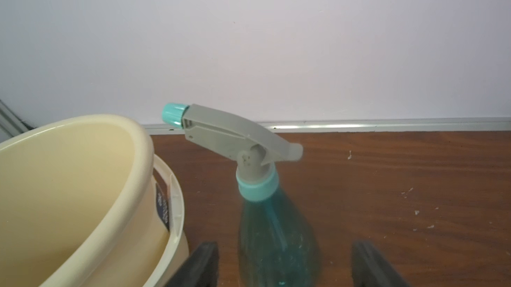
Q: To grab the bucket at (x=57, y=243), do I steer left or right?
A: left
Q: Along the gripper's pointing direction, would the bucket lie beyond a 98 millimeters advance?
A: yes
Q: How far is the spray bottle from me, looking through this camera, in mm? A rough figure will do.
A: 205 millimeters
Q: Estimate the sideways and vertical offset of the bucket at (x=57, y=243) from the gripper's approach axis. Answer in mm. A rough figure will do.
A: left: 269 millimeters, then down: 167 millimeters
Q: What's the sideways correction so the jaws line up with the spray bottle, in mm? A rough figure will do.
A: right: 2 millimeters
